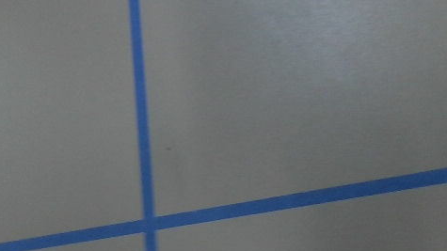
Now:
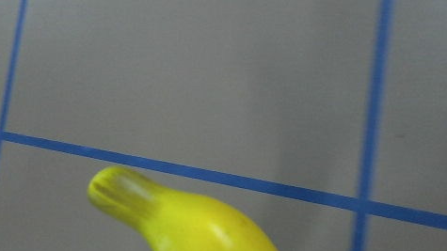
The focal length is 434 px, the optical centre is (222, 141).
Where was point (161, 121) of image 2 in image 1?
out of view
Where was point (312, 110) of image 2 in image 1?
[22, 160]
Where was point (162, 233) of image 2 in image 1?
out of view
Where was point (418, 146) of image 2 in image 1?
[109, 164]
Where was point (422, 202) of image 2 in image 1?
[122, 212]
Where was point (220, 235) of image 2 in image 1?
out of view
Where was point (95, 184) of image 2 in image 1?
out of view
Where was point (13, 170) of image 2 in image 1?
out of view
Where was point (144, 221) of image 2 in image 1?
out of view
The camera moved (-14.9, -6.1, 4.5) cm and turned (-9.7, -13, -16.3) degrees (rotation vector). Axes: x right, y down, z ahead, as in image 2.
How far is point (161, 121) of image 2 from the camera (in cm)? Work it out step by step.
Match in image 1: out of view, so can't triangulate
Depth ≈ 41.4 cm
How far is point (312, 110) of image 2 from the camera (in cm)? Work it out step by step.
Match in image 1: (22, 160)
Lens distortion: small
Without the rotation = (22, 160) rotated by (9.7, 13, 16.3) degrees = (141, 48)
Disparity in x = 141 - 312 = -171 px
Pixels from centre = 141 - 222 = -81 px
Depth = (focal length × move right - pixels from centre × move ahead) / disparity = (434 × (-14.9) - (-81) × 4.5) / (-171) = (-6466.6 - (-364.5)) / (-171) = -6102.1 / (-171) = 35.7 cm
